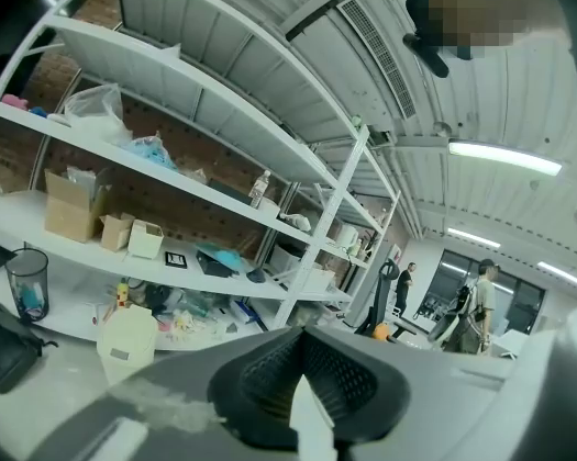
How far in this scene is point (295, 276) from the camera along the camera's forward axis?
3.541 ft

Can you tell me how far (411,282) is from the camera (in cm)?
312.3

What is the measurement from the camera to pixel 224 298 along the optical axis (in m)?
1.258

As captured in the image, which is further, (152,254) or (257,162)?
(257,162)

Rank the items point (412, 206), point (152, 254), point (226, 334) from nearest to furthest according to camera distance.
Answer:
point (152, 254)
point (226, 334)
point (412, 206)

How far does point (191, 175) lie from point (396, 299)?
14.132 ft

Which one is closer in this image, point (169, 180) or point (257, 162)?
point (169, 180)

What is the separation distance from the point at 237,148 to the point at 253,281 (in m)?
0.976

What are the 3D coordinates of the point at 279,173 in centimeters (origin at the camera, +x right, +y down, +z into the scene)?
(-7.9, -49.7, 142.1)

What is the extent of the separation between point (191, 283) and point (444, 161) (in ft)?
10.309

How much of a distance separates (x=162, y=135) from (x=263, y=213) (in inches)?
37.66

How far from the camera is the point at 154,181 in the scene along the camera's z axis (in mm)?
970

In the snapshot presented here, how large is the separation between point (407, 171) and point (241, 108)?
3009mm

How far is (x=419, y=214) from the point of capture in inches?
136.40

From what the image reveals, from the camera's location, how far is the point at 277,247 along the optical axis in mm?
1588

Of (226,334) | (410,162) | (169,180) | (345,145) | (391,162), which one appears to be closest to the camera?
(169,180)

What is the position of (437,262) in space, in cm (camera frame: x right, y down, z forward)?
(425.7, 86.7, 365.1)

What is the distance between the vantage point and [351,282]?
2078 millimetres

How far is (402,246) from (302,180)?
4.363m

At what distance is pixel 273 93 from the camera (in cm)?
101.8

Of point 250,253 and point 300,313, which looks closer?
point 300,313

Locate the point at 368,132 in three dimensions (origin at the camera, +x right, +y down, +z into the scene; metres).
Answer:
(0.620, -0.789, 1.131)

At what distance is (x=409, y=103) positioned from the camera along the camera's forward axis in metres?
1.176
